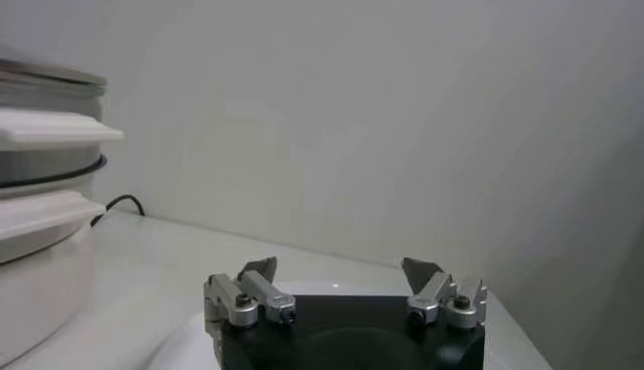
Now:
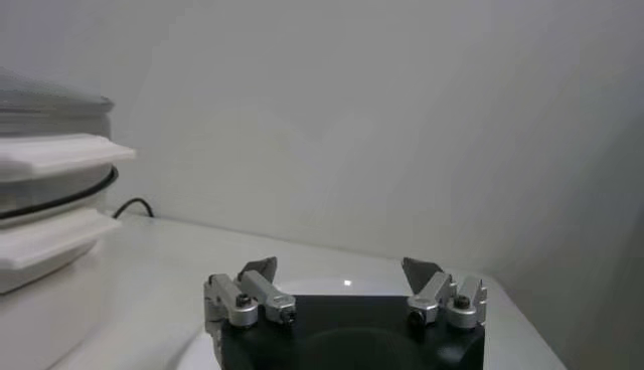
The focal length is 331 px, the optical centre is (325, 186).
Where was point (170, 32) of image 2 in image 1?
[171, 30]
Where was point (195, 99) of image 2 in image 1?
[192, 97]
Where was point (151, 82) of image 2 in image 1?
[149, 79]
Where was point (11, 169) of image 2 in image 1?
out of view
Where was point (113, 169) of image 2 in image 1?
[101, 156]
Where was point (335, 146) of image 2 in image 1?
[332, 148]
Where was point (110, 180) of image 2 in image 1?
[97, 165]
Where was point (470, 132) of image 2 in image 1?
[467, 138]
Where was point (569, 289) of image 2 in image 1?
[565, 301]
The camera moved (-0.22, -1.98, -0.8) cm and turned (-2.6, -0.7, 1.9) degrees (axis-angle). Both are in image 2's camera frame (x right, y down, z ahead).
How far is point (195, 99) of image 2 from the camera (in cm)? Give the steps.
Same point in image 1: (192, 97)
Lens distortion: small
With the camera's turn undone = (192, 97) rotated by (2.6, 0.7, -1.9) degrees = (192, 86)
Shift in y = 86 − 99 = -13 px
Pixels from centre = 86 − 186 = -100 px
Depth = (focal length × move down − pixels from centre × move ahead) ÷ shift = (331 × (-1.98) − (-100) × (-0.8)) ÷ (-13) = (-655.38 − 80) ÷ (-13) = -735.38 ÷ (-13) = 56.6 cm
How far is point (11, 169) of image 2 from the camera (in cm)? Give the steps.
Same point in image 1: out of view, so can't triangulate
Depth by eye ≈ 19.2 cm
